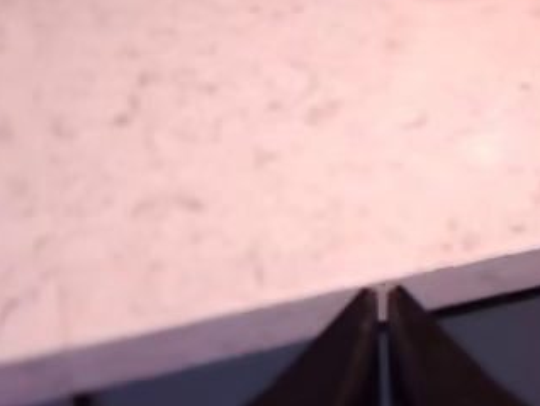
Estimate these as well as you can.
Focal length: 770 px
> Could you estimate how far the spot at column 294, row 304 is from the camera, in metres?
0.187 m.
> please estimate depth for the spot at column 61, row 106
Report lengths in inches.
9.5 in.
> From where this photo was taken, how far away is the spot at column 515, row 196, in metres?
0.213 m.
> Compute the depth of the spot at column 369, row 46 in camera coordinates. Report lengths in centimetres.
27.0 cm.
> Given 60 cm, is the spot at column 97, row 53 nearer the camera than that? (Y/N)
Y.
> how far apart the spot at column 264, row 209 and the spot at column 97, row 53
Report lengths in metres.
0.095 m.
